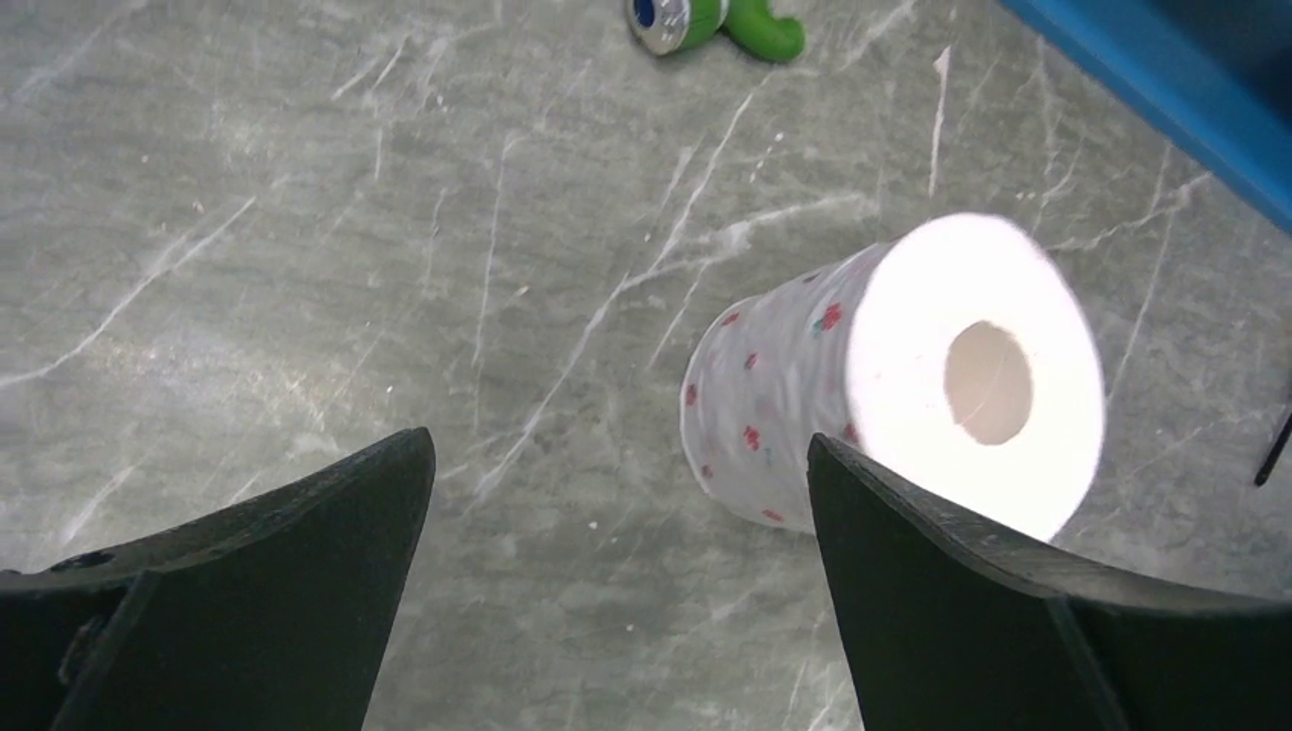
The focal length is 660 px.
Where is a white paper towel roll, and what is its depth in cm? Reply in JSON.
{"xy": [917, 354], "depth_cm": 19.3}
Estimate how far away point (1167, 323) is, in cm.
43.7
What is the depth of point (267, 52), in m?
0.24
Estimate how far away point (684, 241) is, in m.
0.30
